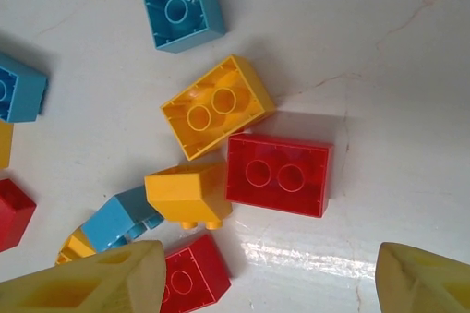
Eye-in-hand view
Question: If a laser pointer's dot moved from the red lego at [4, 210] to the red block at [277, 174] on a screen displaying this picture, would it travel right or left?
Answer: right

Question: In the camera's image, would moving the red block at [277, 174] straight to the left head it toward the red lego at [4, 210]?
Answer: yes

